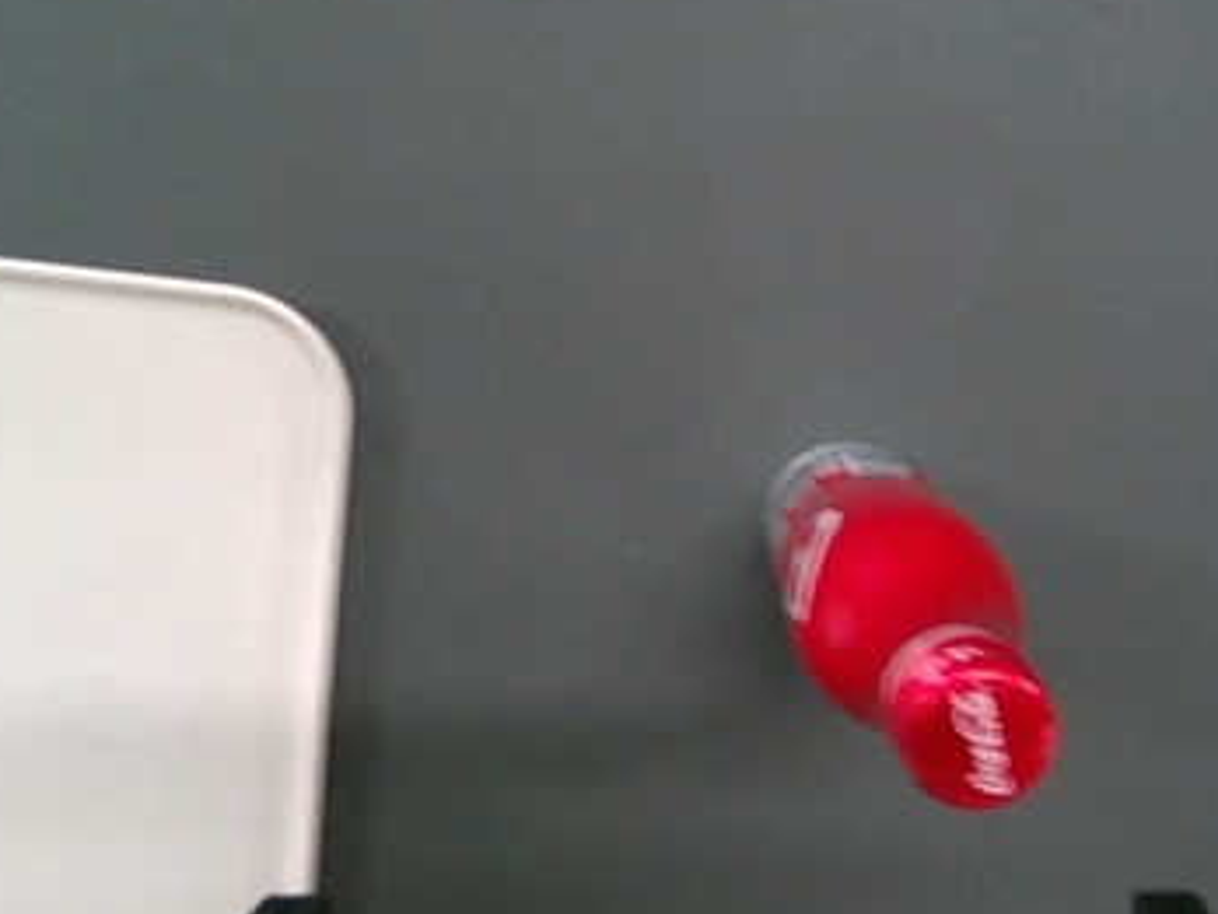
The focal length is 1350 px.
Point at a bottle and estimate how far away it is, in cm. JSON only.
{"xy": [901, 600], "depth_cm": 26.7}
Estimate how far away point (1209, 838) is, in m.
0.43
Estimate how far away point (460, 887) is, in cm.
40.9
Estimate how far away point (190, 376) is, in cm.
38.1
